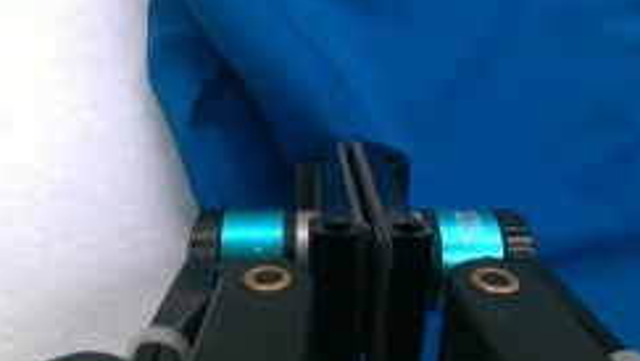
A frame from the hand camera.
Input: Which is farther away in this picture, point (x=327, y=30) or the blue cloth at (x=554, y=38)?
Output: The blue cloth at (x=554, y=38)
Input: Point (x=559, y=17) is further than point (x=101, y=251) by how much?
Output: 5.2 centimeters
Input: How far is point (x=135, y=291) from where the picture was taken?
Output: 11.5 centimeters
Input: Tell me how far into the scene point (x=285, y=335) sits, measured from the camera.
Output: 6.3 centimeters
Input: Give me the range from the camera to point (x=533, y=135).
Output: 14.4 centimeters
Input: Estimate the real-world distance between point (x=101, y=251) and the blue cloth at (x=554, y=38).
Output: 13.4 centimeters
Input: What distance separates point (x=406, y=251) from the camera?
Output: 7.9 centimeters
